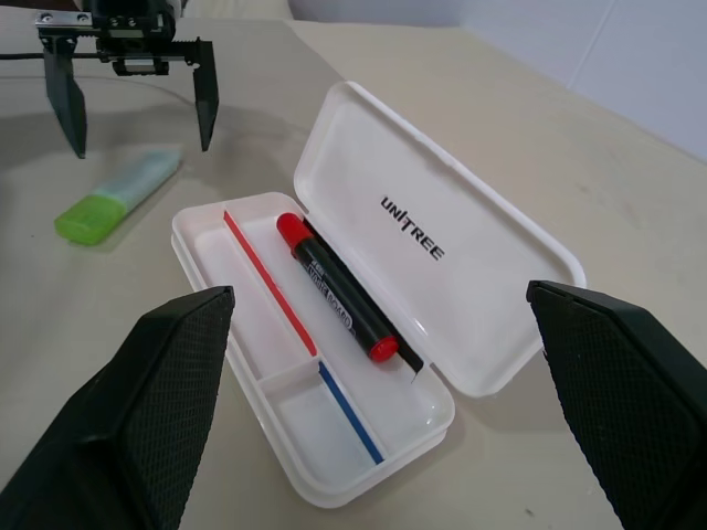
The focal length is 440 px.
Tell me how far it is between the bright red cap @ (291, 225) and the red marker @ (357, 315). Measure in centimeters.

8.7

What does the red marker @ (357, 315) measure across? Measure in centimeters.

1.7

